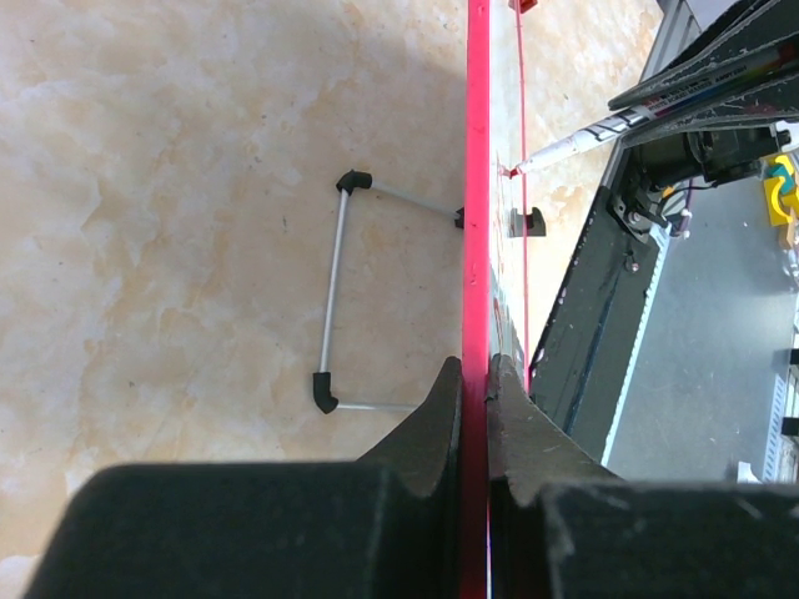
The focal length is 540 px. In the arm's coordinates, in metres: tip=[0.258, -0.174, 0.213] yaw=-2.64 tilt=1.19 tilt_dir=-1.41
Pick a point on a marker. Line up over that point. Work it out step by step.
Marker: pixel (765, 63)
Going straight down, the gripper lands at: (251, 387)
Error right in the image ~ 0.105 m
Error up in the image ~ 0.118 m
Image right, in the arm's axes = (cos(yaw), sin(yaw)) = (cos(-2.64), sin(-2.64)) = (-0.877, -0.481)
Image up, in the arm's axes = (-sin(yaw), cos(yaw)) = (0.481, -0.877)
Move = error right * image right + error up * image up = 0.105 * (-0.877, -0.481) + 0.118 * (0.481, -0.877) = (-0.035, -0.154) m
Goal = tip + move = (0.258, -0.174) + (-0.035, -0.154) = (0.223, -0.328) m
Length of the move = sqrt((-0.035)**2 + (-0.154)**2) = 0.158 m
Lined up to begin with (within 0.02 m)? 0.158 >= 0.02, so no
